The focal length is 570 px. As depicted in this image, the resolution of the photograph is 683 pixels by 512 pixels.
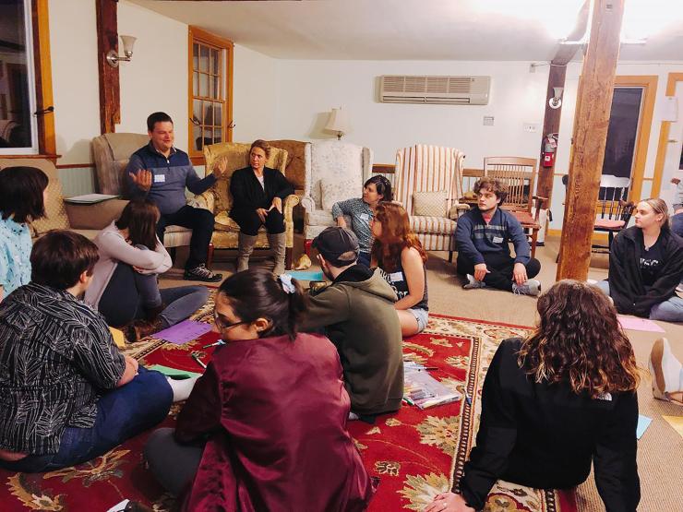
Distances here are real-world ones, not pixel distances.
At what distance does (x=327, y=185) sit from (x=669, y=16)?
10.3ft

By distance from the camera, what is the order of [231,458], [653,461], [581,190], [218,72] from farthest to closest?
[218,72] > [581,190] > [653,461] > [231,458]

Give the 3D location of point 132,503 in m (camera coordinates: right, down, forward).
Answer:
(-0.58, 0.69, 1.59)

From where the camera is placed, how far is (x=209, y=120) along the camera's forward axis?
6.56m

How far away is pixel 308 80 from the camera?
25.7ft

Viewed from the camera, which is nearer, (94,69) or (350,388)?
(350,388)

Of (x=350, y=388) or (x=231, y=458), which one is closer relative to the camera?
(x=231, y=458)

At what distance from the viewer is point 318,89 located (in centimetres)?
781

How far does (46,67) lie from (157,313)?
2273mm

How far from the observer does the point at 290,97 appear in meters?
7.95

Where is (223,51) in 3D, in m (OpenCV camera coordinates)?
(-1.38, -2.40, 6.69)

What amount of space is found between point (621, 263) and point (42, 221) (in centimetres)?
382

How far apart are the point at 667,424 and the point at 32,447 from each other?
2371mm

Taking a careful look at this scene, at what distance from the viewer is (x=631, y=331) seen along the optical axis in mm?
3504

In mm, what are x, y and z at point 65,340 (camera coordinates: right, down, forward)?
(-785, 242, 1630)

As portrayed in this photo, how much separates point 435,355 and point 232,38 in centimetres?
498

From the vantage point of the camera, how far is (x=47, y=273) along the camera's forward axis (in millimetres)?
1682

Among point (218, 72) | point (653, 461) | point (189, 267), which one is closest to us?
point (653, 461)

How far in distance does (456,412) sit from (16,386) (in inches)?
63.5

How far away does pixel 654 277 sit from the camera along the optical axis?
375 cm

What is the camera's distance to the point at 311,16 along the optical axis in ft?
17.2

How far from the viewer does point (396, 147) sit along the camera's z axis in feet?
25.2

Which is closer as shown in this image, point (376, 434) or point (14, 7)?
point (376, 434)
